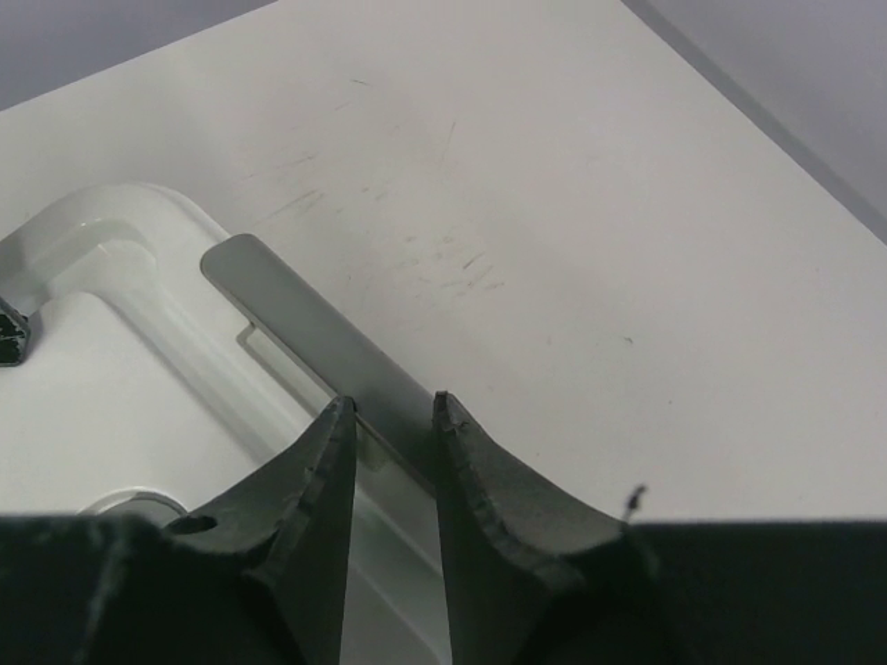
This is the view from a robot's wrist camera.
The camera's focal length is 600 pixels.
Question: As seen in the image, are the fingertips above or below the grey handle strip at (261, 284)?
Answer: The fingertips appear below the grey handle strip at (261, 284) in the image.

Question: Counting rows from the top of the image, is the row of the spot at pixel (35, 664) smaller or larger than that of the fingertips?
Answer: The row number is larger for the spot at pixel (35, 664).

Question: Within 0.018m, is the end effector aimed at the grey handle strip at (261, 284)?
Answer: no

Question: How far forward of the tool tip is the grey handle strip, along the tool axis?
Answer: Close to 0.034m.

